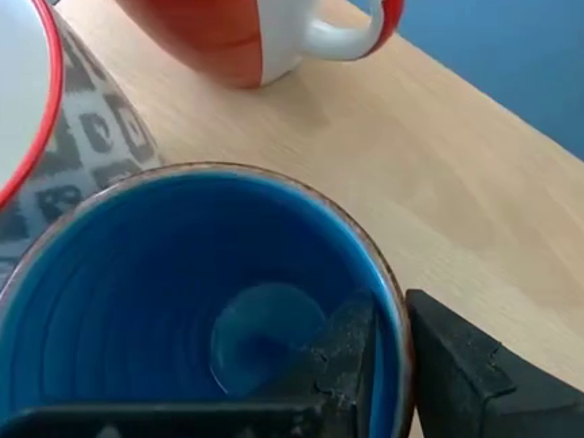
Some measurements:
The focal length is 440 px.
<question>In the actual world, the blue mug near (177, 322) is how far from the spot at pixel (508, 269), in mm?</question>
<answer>141</answer>
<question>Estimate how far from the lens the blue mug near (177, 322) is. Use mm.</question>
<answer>151</answer>
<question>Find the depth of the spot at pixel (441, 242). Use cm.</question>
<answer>19.2</answer>
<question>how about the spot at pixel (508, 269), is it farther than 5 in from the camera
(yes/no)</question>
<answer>yes</answer>
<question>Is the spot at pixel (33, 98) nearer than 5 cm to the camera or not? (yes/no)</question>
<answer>no</answer>
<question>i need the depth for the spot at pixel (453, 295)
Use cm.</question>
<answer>18.6</answer>
